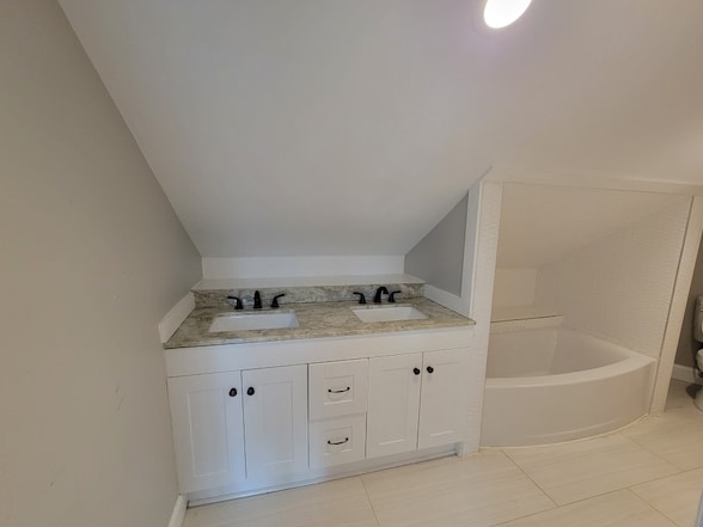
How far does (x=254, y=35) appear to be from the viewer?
91 cm

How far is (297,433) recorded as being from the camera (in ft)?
5.02

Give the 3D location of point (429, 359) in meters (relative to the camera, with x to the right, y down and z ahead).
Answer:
(0.44, 0.54, 1.71)

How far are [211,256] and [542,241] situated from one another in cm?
248

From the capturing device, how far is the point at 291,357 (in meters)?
1.48

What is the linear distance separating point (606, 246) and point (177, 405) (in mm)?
3171

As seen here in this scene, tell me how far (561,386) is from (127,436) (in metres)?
2.29

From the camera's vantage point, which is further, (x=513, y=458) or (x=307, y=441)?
(x=513, y=458)

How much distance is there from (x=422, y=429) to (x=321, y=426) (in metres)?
0.61

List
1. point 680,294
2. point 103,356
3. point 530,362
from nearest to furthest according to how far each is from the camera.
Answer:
point 103,356 → point 680,294 → point 530,362

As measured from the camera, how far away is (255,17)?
0.88 m

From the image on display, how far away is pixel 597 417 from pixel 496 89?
2216 mm

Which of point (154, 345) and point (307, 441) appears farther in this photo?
point (307, 441)

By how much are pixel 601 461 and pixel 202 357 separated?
2398 millimetres

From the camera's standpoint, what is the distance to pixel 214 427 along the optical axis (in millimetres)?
1416

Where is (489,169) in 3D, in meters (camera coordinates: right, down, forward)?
(0.71, -0.49, 1.62)

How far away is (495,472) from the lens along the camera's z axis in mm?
1749

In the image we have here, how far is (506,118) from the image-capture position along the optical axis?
1.32m

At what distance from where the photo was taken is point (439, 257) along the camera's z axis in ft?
6.79

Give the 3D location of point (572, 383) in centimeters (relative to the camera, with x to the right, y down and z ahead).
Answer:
(141, 77, 197)

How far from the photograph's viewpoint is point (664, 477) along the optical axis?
1750mm

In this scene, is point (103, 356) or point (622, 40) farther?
point (622, 40)

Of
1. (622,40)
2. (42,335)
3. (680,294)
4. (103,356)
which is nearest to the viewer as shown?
(42,335)
